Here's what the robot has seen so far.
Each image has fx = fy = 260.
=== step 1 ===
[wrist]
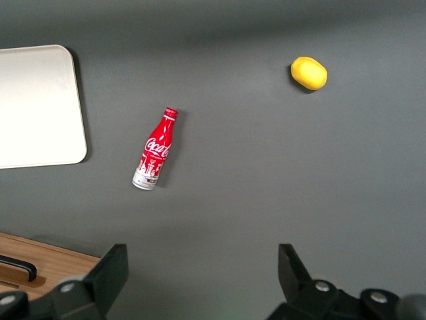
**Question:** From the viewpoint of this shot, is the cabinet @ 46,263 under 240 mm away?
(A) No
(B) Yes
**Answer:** (A)

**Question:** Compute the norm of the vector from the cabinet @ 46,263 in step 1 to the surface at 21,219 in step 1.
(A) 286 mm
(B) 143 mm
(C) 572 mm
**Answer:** (B)

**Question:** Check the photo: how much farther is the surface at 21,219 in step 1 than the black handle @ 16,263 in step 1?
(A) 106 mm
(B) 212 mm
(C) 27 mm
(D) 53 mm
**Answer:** (A)

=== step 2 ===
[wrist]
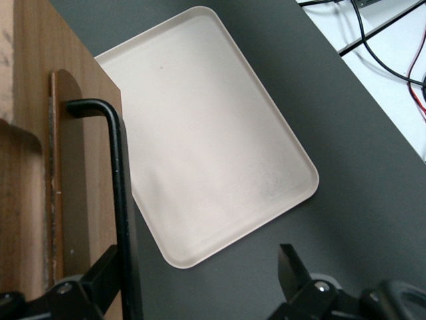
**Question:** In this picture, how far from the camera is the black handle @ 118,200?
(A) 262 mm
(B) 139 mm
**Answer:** (B)

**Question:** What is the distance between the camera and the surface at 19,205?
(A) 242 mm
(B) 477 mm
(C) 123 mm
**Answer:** (C)

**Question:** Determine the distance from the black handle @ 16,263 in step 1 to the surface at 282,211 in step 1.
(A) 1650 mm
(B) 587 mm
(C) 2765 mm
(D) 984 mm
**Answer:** (B)

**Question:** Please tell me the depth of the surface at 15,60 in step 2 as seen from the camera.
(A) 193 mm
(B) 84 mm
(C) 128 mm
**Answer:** (C)

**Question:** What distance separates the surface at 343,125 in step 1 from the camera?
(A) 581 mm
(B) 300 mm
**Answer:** (A)

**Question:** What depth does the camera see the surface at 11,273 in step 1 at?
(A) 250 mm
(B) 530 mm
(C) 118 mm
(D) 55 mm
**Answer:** (B)

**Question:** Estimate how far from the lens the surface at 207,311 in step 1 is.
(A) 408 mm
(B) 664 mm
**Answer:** (B)

